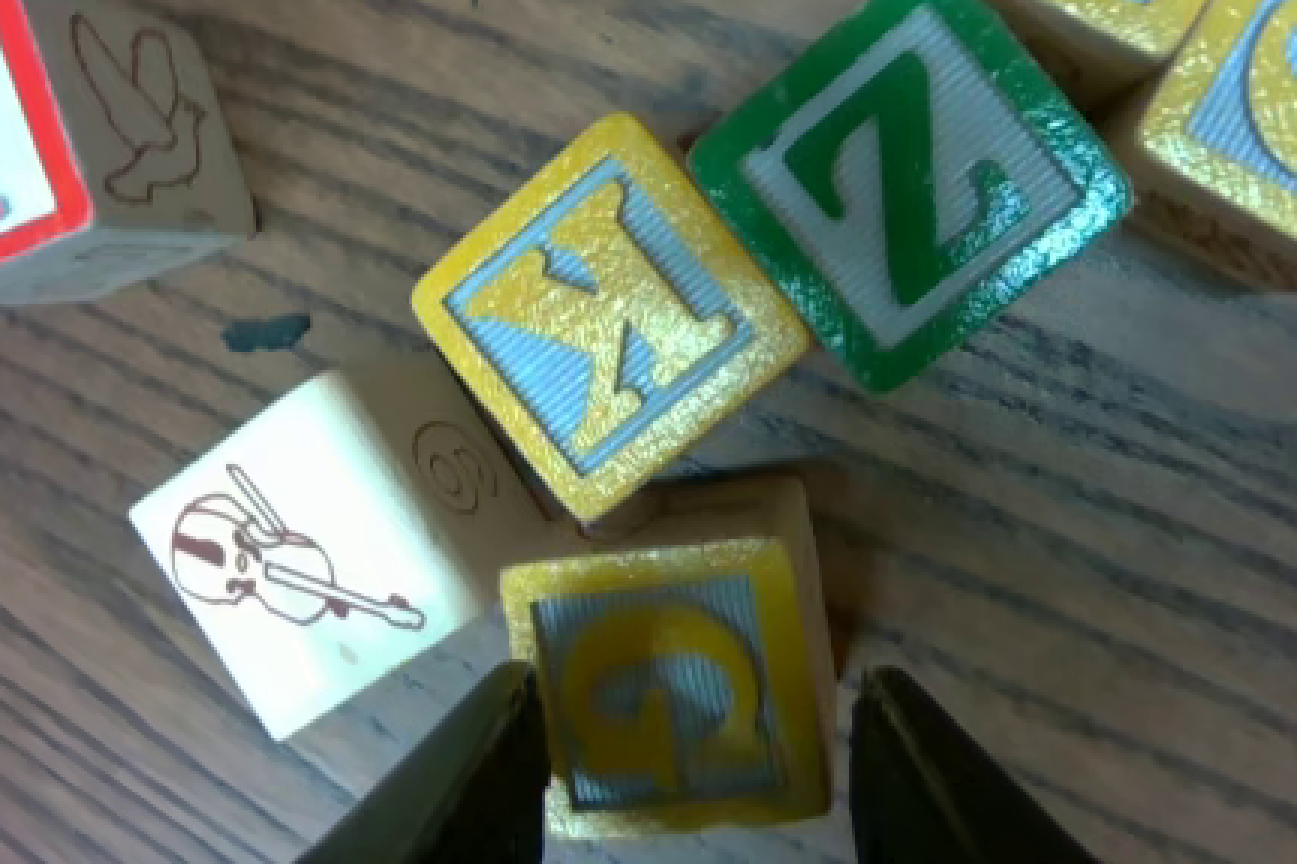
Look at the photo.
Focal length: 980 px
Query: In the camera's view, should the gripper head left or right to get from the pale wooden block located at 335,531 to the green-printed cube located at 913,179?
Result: Right
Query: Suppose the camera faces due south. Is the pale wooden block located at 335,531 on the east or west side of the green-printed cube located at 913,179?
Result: East
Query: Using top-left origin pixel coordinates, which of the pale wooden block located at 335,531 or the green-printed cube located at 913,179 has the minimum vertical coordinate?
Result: The green-printed cube
